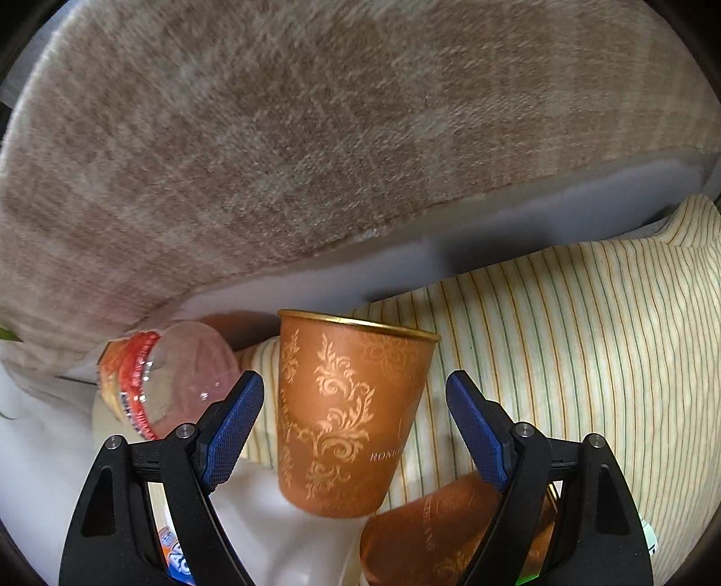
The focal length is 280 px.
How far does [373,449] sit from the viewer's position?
89 mm

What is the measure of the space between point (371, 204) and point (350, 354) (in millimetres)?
56

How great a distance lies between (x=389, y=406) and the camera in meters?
0.09

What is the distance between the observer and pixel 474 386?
98mm

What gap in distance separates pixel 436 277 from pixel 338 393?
0.341ft

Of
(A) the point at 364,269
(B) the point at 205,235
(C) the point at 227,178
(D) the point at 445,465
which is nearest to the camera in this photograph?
(C) the point at 227,178

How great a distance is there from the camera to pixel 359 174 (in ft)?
0.28

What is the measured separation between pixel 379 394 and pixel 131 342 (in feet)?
0.42

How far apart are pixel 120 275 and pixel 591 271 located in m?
0.26

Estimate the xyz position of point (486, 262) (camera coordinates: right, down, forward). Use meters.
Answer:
(0.079, -0.022, 0.153)

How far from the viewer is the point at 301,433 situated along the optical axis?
0.09 metres

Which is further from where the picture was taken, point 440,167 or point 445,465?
point 445,465

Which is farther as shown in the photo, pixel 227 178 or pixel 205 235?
pixel 205 235

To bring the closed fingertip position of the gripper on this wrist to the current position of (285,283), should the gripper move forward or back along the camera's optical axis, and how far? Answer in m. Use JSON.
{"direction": "forward", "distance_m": 0.026}

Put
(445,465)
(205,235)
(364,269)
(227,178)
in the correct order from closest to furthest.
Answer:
(227,178) < (205,235) < (445,465) < (364,269)

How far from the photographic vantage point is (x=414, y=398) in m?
0.10

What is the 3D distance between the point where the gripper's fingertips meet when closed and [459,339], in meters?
0.06

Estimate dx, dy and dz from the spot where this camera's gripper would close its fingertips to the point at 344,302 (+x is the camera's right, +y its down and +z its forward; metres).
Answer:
(-0.007, -0.035, 0.045)

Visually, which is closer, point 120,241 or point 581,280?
point 120,241

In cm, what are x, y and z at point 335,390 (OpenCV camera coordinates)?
(-0.6, 2.9, 8.6)

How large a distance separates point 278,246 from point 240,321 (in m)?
0.09

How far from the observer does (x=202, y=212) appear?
0.09 metres

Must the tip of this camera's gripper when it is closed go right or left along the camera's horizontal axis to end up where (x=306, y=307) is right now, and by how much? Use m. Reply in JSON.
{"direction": "left", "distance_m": 0.033}

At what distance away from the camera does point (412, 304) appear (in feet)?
0.50

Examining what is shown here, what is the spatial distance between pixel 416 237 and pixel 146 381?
15.7cm

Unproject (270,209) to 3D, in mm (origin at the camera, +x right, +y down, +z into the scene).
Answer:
(-31, -33, 95)

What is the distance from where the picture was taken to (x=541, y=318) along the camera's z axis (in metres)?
0.13
